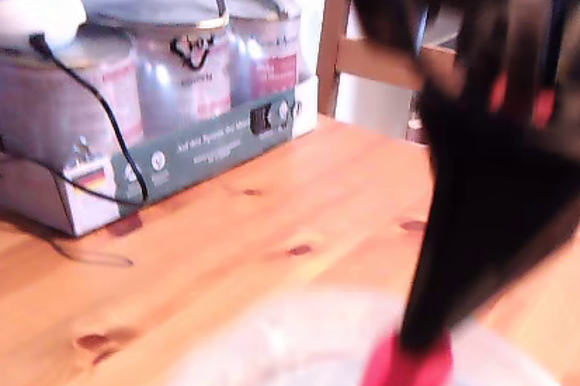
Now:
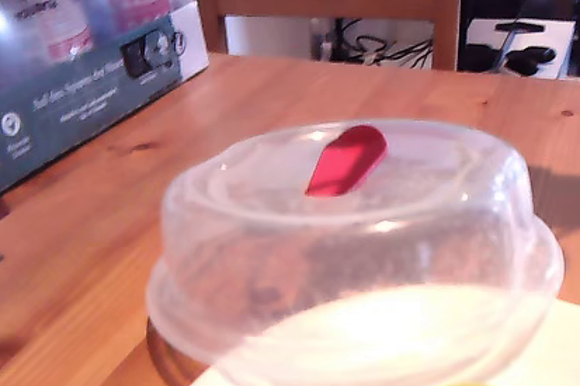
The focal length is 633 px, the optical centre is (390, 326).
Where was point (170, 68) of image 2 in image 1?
[285, 128]
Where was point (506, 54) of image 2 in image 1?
out of view
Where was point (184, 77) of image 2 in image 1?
[294, 136]
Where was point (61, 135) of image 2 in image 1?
[191, 172]
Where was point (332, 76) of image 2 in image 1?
[411, 160]
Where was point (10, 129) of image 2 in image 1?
[157, 165]
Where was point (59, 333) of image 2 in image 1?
[163, 333]
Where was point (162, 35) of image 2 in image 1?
[284, 103]
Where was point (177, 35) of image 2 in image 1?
[296, 104]
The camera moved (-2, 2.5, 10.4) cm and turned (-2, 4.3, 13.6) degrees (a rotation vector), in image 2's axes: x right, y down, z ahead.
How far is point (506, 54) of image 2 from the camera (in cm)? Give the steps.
Same point in image 1: out of view, so can't triangulate
Depth by eye ~ 166.9 cm
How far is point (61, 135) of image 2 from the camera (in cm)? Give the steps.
Same point in image 1: (191, 172)
Lens distortion: small
Without the rotation = (191, 172) rotated by (2, -4.3, -13.6) degrees = (101, 203)
Parallax in y = 203 - 135 = 68 px
Pixels from centre = 203 - 326 = -123 px
Depth = (focal length * move down - pixels from centre * move ahead) / parallax = (633 * 2.5 - (-123) * 10.4) / 68 = (1582.5 - (-1279.2)) / 68 = 2861.7 / 68 = 42.1 cm
